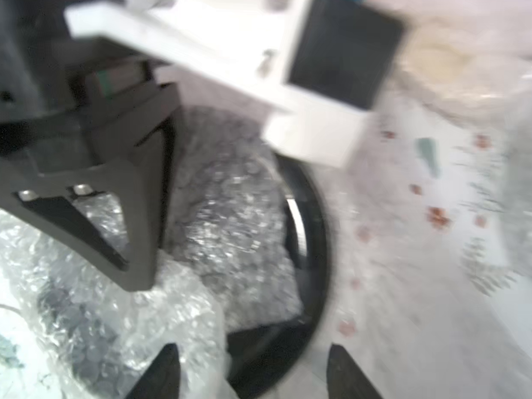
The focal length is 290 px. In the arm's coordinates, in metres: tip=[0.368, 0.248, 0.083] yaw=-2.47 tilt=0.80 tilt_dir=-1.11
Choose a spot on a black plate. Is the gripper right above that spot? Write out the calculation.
Black plate: pixel (267, 349)
Where the gripper would land: (228, 336)
Error right in the picture: about 0.022 m
Error up in the picture: about -0.007 m
Picture right, in the arm's axes = (cos(yaw), sin(yaw)) = (cos(-2.47), sin(-2.47)) = (-0.783, -0.622)
Picture up, in the arm's axes = (-sin(yaw), cos(yaw)) = (0.622, -0.783)
Move = error right * picture right + error up * picture up = 0.022 * (-0.783, -0.622) + (-0.007) * (0.622, -0.783) = (-0.022, -0.008) m
Target = tip + move = (0.368, 0.248) + (-0.022, -0.008) = (0.346, 0.240) m
Distance to move = sqrt((-0.022)^2 + (-0.008)^2) = 0.023 m
Lined up (within 0.02 m)? 0.023 >= 0.02, so no
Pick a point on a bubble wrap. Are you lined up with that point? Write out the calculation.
Bubble wrap: pixel (227, 217)
Where the gripper would land: (228, 336)
Error right in the picture: about -0.004 m
Error up in the picture: about 0.063 m
Picture right, in the arm's axes = (cos(yaw), sin(yaw)) = (cos(-2.47), sin(-2.47)) = (-0.783, -0.622)
Picture up, in the arm's axes = (-sin(yaw), cos(yaw)) = (0.622, -0.783)
Move = error right * picture right + error up * picture up = -0.004 * (-0.783, -0.622) + 0.063 * (0.622, -0.783) = (0.042, -0.047) m
Target = tip + move = (0.368, 0.248) + (0.042, -0.047) = (0.410, 0.201) m
Distance to move = sqrt(0.042^2 + (-0.047)^2) = 0.063 m
Lined up (within 0.02 m)? 0.063 >= 0.02, so no
